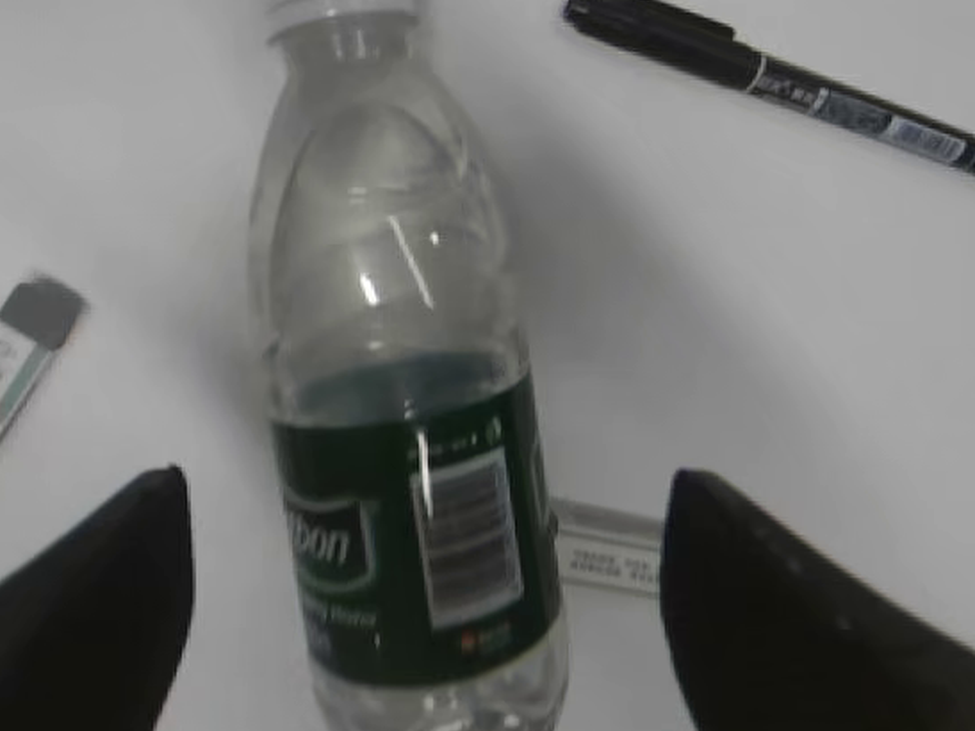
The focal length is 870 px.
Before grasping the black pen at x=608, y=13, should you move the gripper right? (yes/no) yes
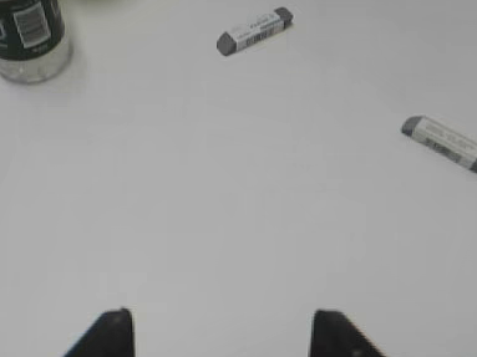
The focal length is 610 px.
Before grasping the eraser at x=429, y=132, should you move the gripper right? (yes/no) yes
